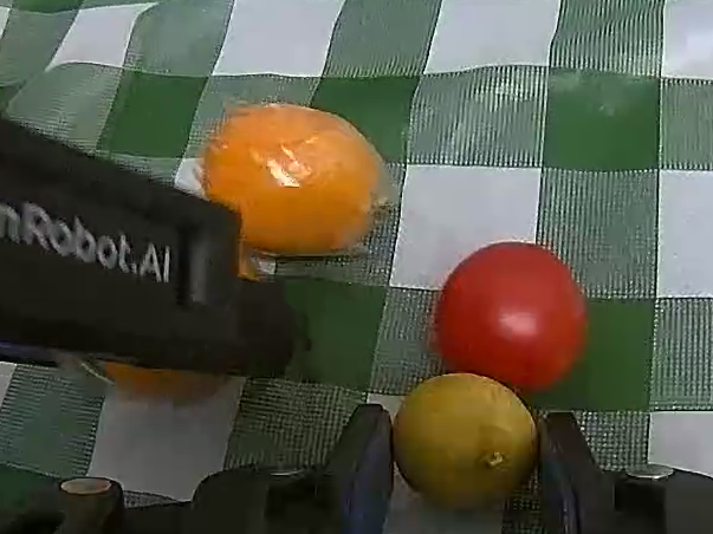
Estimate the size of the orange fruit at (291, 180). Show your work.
Physical size ≈ 4.1 cm
Edge pixels: (203, 159), (377, 202)
Size in pixels = √((377 - 203)² + (202 - 159)²) = 179 px
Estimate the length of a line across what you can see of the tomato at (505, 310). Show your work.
Physical size ≈ 3.0 cm
Edge pixels: (442, 290), (584, 336)
Size in pixels = √((584 - 442)² + (336 - 290)²) = 149 px
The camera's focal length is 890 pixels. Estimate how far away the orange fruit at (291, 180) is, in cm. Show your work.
Distance from the camera = focal length · physical size / size in pixels = 890 · 4.1 / 179 = 20.4 cm
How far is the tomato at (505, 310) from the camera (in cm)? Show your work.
Distance from the camera = focal length · physical size / size in pixels = 890 · 3.0 / 149 = 17.9 cm
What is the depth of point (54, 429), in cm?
18.7
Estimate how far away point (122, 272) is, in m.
0.090
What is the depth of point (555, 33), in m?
0.229
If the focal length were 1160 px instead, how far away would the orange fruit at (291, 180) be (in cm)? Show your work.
Distance from the camera = focal length · physical size / size in pixels = 1160 · 4.1 / 179 = 26.6 cm
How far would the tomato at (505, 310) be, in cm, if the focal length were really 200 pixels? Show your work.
Distance from the camera = focal length · physical size / size in pixels = 200 · 3.0 / 149 = 4.0 cm
